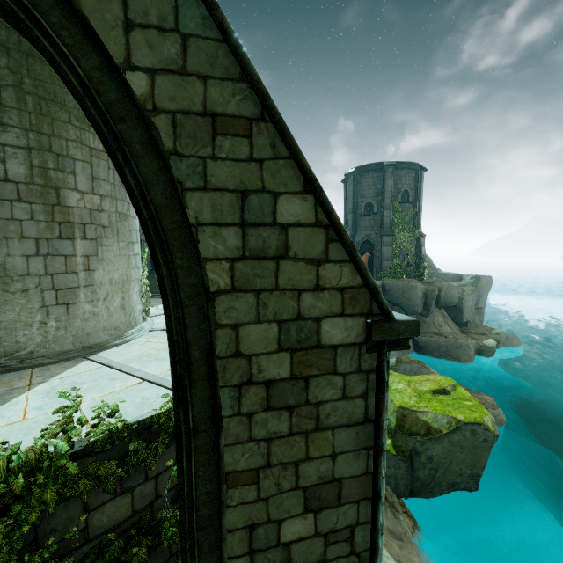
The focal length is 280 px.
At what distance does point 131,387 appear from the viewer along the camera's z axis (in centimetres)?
527

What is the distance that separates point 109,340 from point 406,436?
869 cm

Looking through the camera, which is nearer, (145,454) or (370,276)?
(370,276)

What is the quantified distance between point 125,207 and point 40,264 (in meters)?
2.72

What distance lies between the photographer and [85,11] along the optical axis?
2.10 meters

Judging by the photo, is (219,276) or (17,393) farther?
(17,393)

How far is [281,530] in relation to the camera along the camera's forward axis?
2.93 metres

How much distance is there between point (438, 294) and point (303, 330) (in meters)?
23.8

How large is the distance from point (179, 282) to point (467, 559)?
36.2ft

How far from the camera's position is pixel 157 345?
302 inches

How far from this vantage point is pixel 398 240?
23.5 metres

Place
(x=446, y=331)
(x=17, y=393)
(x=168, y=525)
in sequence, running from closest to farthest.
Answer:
(x=168, y=525) < (x=17, y=393) < (x=446, y=331)

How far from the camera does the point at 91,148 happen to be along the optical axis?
704 cm

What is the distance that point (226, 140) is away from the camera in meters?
2.42

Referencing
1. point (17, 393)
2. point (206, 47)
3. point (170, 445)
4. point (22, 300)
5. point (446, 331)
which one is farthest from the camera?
point (446, 331)

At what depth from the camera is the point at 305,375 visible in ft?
9.22

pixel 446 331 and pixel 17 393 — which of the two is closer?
pixel 17 393

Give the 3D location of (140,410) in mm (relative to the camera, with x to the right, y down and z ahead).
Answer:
(-2261, 2064, 4508)

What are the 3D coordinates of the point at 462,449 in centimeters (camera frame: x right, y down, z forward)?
(502, 468, 781)

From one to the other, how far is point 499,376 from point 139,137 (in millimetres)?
28237

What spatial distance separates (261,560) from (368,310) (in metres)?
2.81

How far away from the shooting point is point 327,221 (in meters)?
2.70

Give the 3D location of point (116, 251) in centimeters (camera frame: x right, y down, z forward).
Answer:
(-460, -85, 784)
